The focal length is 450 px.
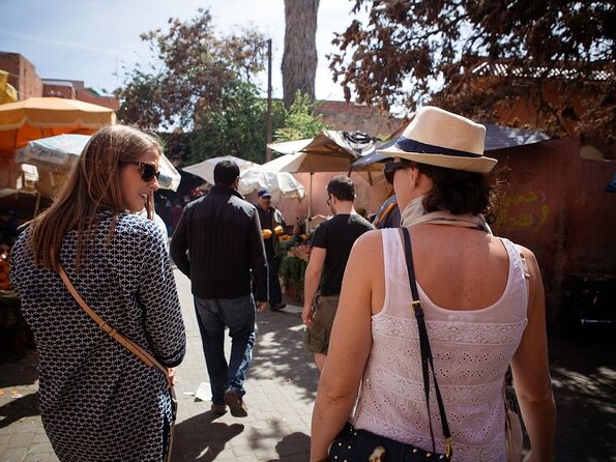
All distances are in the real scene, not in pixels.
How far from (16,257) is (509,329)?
5.96 feet

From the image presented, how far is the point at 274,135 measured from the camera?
1789 centimetres

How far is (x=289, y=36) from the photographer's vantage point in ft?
55.3

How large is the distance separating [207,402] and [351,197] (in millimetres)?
2427

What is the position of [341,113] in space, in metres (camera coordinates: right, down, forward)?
(1.57, -5.59, 21.19)

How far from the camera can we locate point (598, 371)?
5464mm

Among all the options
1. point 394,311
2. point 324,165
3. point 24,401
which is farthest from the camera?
point 324,165

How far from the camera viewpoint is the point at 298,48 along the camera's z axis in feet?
55.5

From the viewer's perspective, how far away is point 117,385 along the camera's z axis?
172 cm

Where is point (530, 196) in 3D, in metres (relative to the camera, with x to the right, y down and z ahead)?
(3.61, -0.56, 7.27)

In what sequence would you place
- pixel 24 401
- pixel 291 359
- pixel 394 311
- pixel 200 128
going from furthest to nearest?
pixel 200 128
pixel 291 359
pixel 24 401
pixel 394 311

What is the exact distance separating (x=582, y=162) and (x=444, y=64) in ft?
9.14

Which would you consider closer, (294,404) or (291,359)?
(294,404)

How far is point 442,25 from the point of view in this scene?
7583mm

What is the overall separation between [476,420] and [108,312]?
1.35 meters

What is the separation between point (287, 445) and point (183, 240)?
6.46 ft

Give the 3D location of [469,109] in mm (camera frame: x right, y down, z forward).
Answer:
(2974, -2241, 8235)

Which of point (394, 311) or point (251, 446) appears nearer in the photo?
point (394, 311)

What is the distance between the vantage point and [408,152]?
1562mm

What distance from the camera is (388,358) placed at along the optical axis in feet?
4.72

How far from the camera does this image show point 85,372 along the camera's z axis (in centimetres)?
170

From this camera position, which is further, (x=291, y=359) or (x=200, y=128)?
(x=200, y=128)

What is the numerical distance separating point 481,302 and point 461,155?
0.50m
